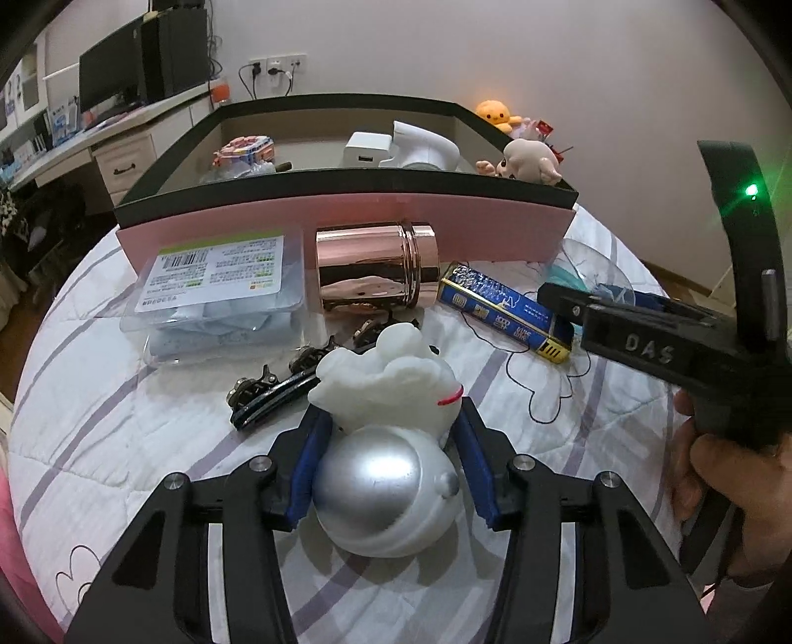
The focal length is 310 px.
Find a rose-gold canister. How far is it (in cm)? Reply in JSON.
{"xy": [377, 267], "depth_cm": 12.5}
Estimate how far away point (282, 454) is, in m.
0.076
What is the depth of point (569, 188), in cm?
16.1
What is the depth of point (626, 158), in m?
1.032
